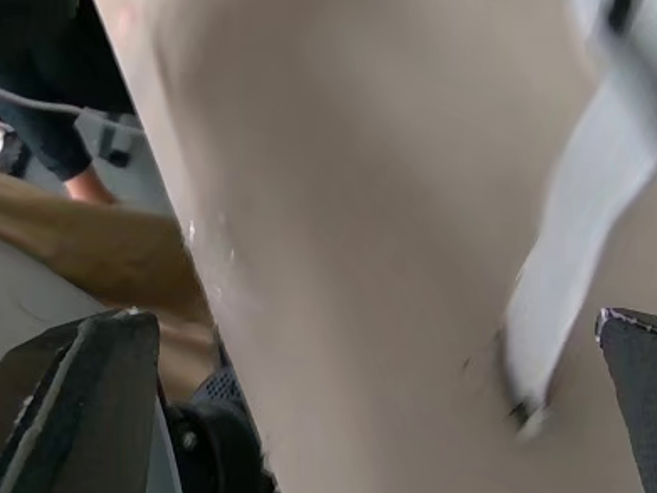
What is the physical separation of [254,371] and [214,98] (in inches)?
5.25

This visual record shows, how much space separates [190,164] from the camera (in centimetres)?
30.9

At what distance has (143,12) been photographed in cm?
37.7

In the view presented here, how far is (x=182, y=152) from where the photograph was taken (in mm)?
316

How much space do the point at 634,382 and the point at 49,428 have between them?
7.6 centimetres

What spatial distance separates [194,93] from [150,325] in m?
0.244

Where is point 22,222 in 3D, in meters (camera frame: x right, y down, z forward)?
(-0.410, -0.032, 0.874)

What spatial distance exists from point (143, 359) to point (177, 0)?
0.306 metres

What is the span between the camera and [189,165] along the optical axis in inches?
12.21

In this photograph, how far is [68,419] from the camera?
0.215 feet

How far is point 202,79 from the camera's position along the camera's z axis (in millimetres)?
320

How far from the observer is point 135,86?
0.366 m

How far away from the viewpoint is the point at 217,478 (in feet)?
1.080

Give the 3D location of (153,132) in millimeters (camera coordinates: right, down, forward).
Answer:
(-90, -59, 340)

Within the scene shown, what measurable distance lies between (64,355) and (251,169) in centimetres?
20.6

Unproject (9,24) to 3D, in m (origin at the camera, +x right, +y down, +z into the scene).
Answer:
(-0.147, -0.102, 0.302)

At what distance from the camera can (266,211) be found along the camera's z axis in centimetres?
26.2
